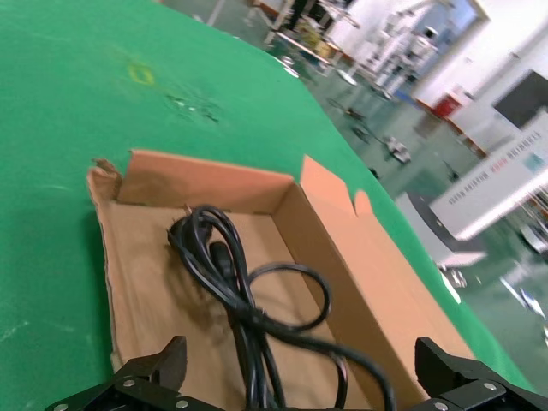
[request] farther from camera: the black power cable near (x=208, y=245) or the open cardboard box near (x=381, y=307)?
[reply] open cardboard box
